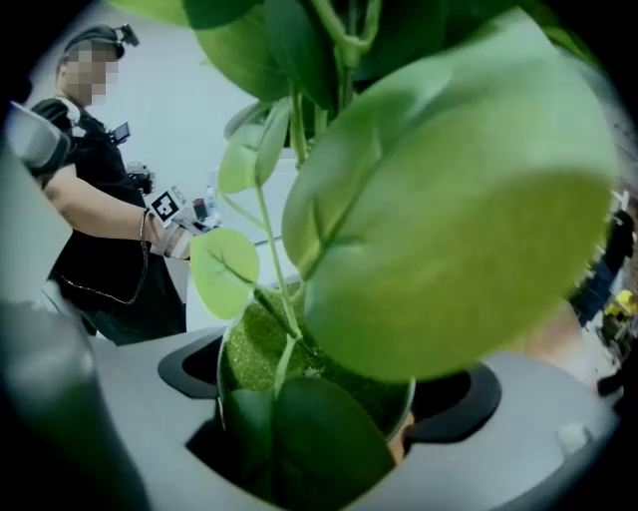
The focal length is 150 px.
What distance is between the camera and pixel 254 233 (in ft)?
1.521

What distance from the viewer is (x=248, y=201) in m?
0.414
